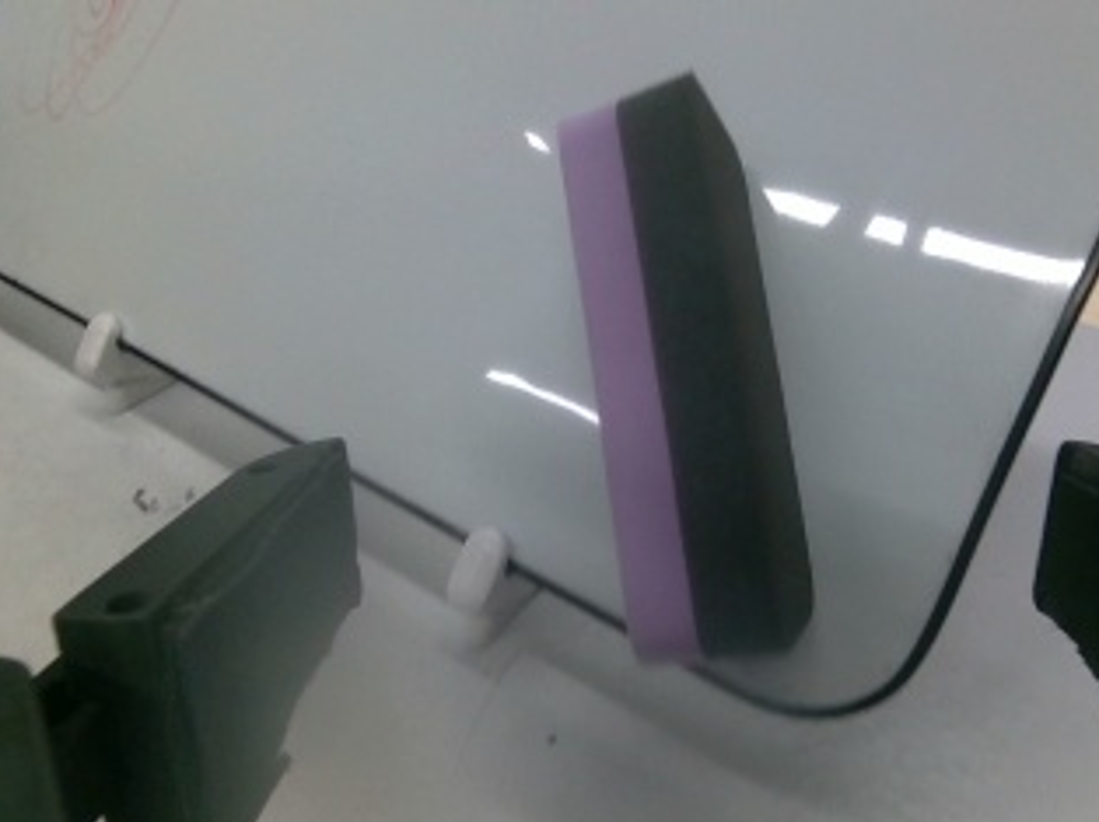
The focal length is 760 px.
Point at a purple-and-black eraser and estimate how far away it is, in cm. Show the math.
Position in the image: (694, 435)
Opposite edges: (646, 92), (727, 656)
Span in pixels = √((727 - 646)² + (656 - 92)²) = 570 px
Physical span ≈ 10.4 cm
Depth = focal length × physical span / span in pixels = 760 × 10.4 / 570 = 13.9 cm
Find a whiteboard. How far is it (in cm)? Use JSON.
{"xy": [253, 173], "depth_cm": 24.0}
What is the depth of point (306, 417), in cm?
22.5
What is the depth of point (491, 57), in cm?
20.9
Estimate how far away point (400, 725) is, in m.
0.193
